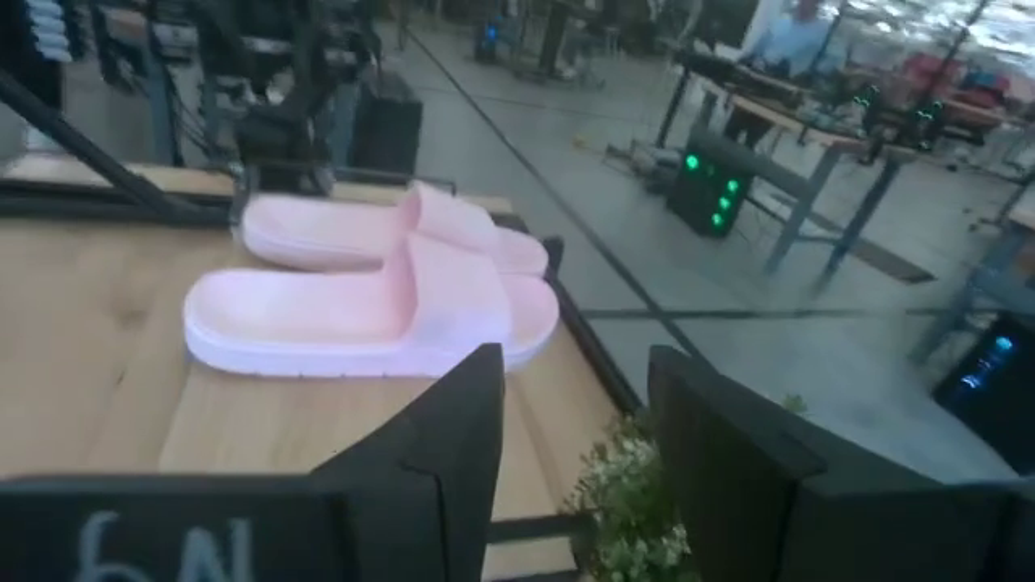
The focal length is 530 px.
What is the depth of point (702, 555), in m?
0.083
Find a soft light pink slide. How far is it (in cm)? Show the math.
Pixel: (397, 320)
Edges: (185, 305), (557, 305)
Apparent size = 557 - 185 = 372 px
Actual size ≈ 25.0 cm
Distance = focal length · actual size / apparent size = 530 · 25.0 / 372 = 35.6 cm
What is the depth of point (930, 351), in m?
2.852
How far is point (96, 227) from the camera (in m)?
0.645
